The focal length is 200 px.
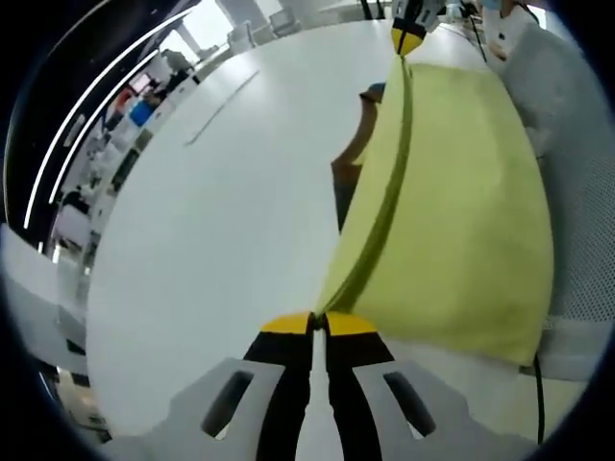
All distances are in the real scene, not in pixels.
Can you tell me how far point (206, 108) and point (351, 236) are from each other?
0.569m

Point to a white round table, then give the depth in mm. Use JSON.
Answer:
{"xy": [221, 212], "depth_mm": 221}

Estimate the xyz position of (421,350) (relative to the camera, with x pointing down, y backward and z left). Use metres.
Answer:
(0.082, -0.104, -0.070)

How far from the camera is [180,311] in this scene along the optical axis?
0.186 m

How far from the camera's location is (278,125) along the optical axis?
25.5 cm

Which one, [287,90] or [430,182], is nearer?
[430,182]

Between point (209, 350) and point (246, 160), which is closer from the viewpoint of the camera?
point (209, 350)

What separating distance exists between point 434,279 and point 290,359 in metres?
0.098

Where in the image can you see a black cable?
(540,423)

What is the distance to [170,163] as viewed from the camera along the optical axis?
0.368 meters

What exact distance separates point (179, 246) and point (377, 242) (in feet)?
0.800

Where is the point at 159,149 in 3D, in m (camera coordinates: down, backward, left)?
(-0.250, -0.481, 0.502)

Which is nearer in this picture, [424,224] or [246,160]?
[424,224]

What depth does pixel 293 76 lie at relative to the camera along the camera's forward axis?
0.325 m

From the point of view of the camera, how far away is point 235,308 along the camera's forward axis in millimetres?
164

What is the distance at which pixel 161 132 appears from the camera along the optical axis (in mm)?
598

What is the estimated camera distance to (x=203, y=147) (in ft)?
1.057

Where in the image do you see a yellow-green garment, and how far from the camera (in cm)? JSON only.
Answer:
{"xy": [461, 202], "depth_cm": 12.8}

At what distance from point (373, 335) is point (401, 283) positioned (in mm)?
49

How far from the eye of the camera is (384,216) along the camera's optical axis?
0.144 meters
